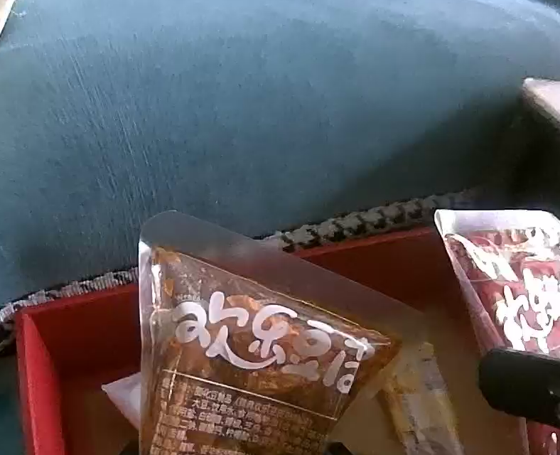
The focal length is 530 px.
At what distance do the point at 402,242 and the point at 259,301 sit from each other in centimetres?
19.4

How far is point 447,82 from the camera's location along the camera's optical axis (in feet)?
1.034

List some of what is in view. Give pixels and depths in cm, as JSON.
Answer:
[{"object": "red box", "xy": [40, 392], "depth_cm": 22.4}, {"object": "brown packet", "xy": [239, 427], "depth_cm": 12.7}]

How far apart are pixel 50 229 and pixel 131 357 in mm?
96

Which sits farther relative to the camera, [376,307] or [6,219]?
[6,219]

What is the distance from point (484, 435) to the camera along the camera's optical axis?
280 mm

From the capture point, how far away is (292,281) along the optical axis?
0.461 feet

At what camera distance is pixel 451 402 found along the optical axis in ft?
0.983

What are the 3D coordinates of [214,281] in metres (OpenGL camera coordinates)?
(-0.016, -0.014, -0.133)

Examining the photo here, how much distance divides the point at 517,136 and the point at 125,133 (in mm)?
266

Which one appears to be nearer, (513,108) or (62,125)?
(62,125)

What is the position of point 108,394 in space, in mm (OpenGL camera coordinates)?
(-88, -84, -253)

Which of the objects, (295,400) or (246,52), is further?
(246,52)

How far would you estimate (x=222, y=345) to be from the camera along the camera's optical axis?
129 millimetres

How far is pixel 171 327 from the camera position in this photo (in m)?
0.127

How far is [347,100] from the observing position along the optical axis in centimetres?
28.4

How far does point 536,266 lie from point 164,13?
251 millimetres

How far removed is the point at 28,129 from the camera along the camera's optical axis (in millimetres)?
227
